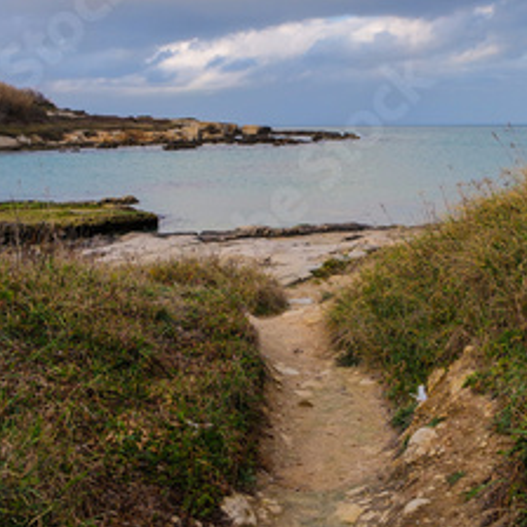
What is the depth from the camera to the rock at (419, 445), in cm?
423.4
